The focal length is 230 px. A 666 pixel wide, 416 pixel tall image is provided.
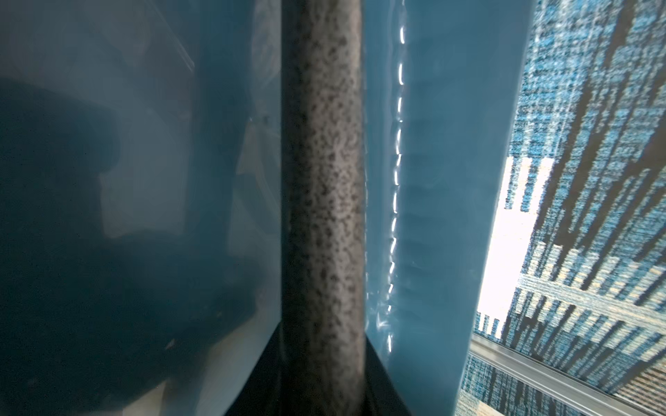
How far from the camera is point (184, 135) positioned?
0.243 feet

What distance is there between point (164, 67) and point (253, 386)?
0.090 meters

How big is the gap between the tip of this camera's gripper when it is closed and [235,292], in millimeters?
40

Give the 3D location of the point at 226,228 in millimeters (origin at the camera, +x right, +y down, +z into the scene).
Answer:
(-37, 9, 90)

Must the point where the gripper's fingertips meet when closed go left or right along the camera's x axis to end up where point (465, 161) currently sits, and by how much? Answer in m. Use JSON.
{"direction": "right", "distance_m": 0.093}

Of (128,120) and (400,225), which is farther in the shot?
(400,225)

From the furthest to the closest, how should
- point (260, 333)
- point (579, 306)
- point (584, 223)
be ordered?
point (579, 306)
point (584, 223)
point (260, 333)

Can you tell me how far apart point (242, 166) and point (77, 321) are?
0.205ft

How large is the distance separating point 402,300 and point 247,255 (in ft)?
0.540

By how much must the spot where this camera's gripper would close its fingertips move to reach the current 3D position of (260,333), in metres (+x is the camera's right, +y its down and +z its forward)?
(-0.030, 0.010, 0.019)

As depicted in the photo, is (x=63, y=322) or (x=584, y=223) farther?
(x=584, y=223)

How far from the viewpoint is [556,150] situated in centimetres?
20.5

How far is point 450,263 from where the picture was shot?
0.584ft

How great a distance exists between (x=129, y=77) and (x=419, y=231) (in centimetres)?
18.5

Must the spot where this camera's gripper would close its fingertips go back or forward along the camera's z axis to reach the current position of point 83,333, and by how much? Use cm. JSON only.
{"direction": "back", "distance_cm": 3.1}

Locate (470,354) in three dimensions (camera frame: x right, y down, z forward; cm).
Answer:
(30.9, 29.7, 48.3)

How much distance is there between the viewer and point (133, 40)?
61mm

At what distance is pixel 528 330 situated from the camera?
1.277 feet

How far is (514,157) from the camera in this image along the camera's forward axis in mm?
227

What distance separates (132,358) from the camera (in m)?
0.075

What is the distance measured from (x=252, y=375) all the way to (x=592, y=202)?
31.4cm

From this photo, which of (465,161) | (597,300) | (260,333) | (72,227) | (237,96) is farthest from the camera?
(597,300)

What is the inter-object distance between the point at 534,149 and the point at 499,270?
0.194 m

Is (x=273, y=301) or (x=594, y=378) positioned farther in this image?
(x=594, y=378)

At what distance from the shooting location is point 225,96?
8.1cm

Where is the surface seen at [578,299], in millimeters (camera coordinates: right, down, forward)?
(326, 116, 296)

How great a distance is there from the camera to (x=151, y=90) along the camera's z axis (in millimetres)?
66
